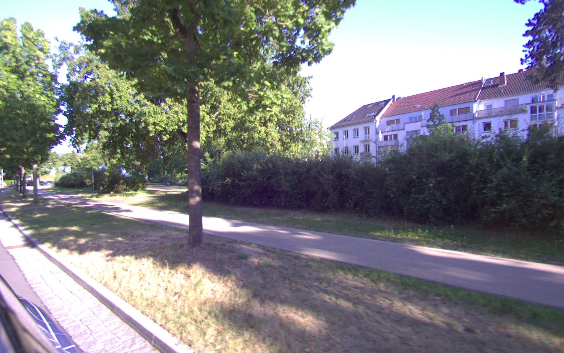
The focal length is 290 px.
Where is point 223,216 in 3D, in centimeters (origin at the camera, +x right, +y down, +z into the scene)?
(-252, 184, 1367)

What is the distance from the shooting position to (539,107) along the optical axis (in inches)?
1506

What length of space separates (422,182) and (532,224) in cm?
214

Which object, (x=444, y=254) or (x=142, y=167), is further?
(x=142, y=167)

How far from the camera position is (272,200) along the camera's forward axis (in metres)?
11.6

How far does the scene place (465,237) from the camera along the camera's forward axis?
22.4ft

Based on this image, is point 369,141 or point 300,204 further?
point 369,141

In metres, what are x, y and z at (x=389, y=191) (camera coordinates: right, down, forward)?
(3.27, 0.44, 8.55)

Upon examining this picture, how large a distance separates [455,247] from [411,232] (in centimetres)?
97

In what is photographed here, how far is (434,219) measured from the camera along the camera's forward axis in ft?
22.5

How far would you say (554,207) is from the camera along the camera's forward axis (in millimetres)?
5483

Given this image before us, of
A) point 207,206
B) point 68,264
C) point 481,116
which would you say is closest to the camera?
point 68,264

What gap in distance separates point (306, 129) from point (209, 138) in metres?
5.68

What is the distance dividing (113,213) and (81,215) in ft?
6.84

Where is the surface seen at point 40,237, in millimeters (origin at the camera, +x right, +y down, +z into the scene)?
(-9280, 2378, 11499)

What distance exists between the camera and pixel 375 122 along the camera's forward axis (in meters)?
56.5

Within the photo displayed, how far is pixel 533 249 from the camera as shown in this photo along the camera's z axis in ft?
19.8

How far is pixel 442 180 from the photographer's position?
264 inches

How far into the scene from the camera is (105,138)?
54.8 ft

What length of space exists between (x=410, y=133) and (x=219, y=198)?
150 feet

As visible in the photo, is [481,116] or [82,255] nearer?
[82,255]

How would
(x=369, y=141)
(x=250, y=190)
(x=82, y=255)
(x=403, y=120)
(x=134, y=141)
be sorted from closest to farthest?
(x=82, y=255), (x=250, y=190), (x=134, y=141), (x=403, y=120), (x=369, y=141)

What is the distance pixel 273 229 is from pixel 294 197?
132 cm
